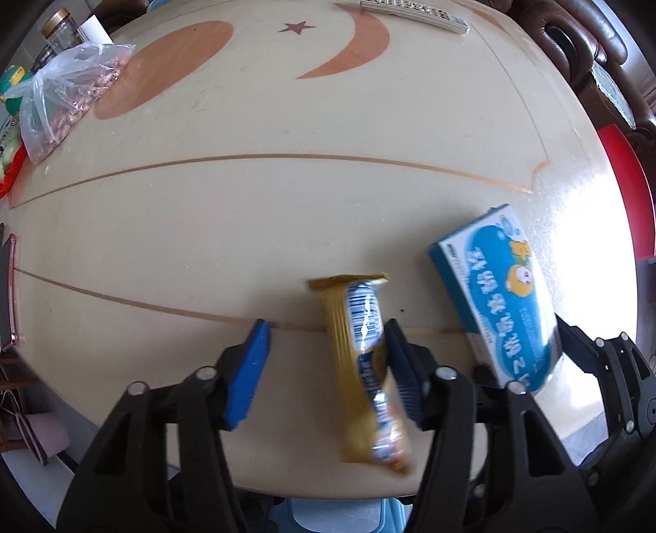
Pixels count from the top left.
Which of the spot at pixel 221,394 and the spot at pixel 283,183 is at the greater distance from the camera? The spot at pixel 283,183
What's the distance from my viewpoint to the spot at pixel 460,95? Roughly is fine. 6 inches
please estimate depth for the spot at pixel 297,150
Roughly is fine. 6 inches
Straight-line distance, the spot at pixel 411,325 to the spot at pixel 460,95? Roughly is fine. 8 inches
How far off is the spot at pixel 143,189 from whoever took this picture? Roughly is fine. 6 inches
